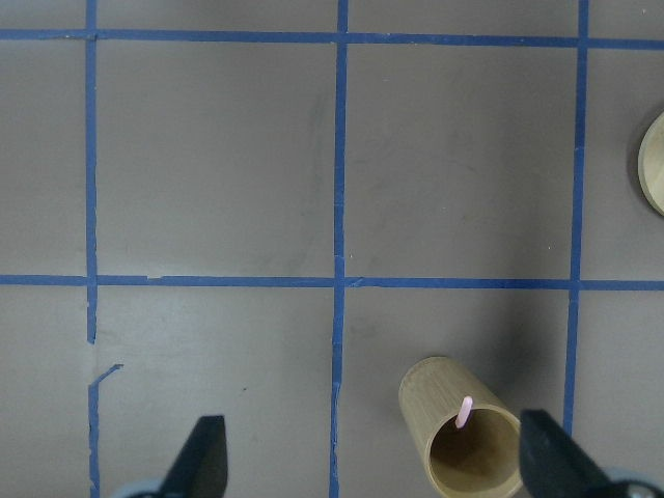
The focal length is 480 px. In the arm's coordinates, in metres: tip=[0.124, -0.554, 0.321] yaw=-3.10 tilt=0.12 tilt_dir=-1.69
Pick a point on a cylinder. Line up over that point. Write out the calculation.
Cylinder: at (469, 461)
Going straight down, the gripper lands at: (341, 308)
Gap right in the picture ~ 0.109 m
Gap up in the picture ~ -0.133 m
Picture right, in the arm's axes = (cos(yaw), sin(yaw)) = (cos(-3.10), sin(-3.10)) = (-0.999, -0.042)
Picture up, in the arm's axes = (-sin(yaw), cos(yaw)) = (0.042, -0.999)
Move = gap right * picture right + gap up * picture up = 0.109 * (-0.999, -0.042) + (-0.133) * (0.042, -0.999) = (-0.114, 0.128) m
Target = tip + move = (0.124, -0.554) + (-0.114, 0.128) = (0.010, -0.426) m
Distance to move = sqrt((-0.114)**2 + 0.128**2) = 0.171 m
Lined up already (within 0.02 m)? 0.171 >= 0.02, so no
